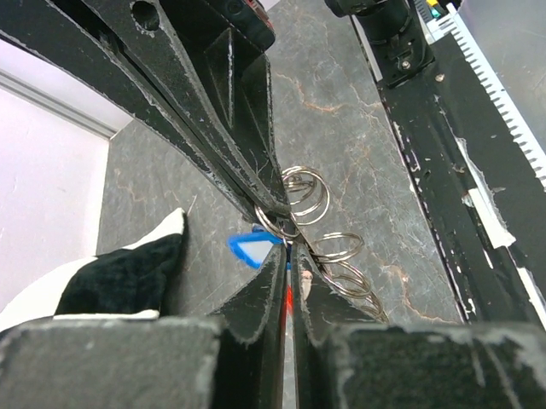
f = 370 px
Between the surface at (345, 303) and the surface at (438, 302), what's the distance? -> 33.4 centimetres
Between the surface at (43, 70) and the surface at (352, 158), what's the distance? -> 78.0 centimetres
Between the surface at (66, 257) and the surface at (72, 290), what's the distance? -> 32.0 centimetres
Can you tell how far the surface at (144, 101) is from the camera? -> 12.9 centimetres
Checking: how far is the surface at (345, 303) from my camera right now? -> 8.7 centimetres
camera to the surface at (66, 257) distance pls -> 83.6 centimetres
